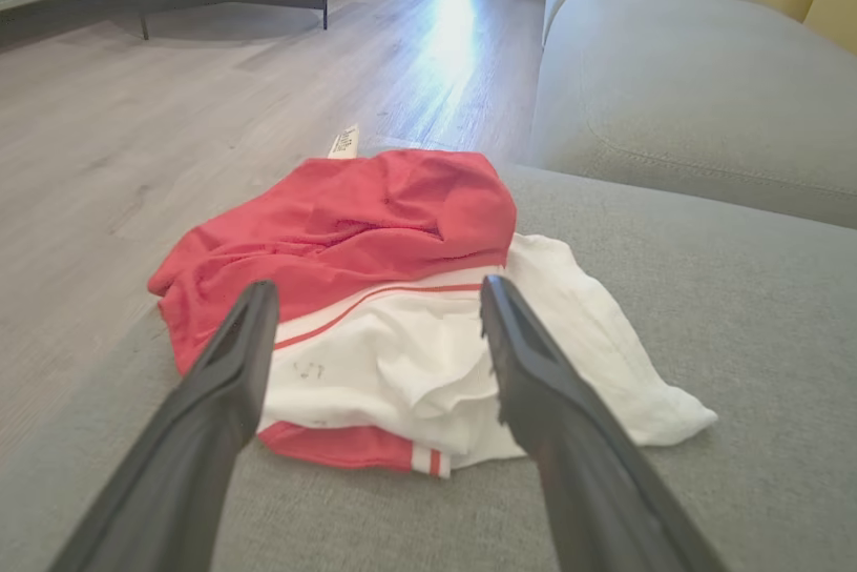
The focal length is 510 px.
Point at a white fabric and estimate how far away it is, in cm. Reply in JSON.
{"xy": [382, 365], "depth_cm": 21.9}
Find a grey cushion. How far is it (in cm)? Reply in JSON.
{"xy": [854, 339], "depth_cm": 26.7}
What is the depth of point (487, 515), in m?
0.192
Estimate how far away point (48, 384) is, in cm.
68.5
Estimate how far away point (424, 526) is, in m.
0.190
